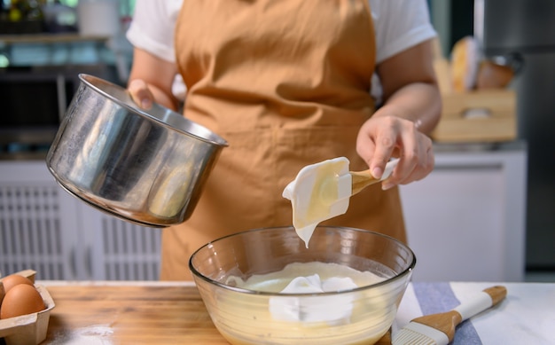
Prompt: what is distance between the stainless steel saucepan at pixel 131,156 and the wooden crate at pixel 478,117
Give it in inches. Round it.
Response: Approx. 45 in

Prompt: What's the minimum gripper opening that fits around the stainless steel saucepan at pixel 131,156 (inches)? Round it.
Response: Approx. 7 in

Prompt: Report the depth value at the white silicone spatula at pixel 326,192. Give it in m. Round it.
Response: Approx. 0.95 m

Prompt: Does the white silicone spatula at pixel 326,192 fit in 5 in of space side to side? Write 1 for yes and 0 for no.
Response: 1

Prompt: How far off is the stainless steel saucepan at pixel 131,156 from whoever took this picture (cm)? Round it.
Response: Approx. 98 cm

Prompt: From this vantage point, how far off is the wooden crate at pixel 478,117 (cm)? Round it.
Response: Approx. 193 cm

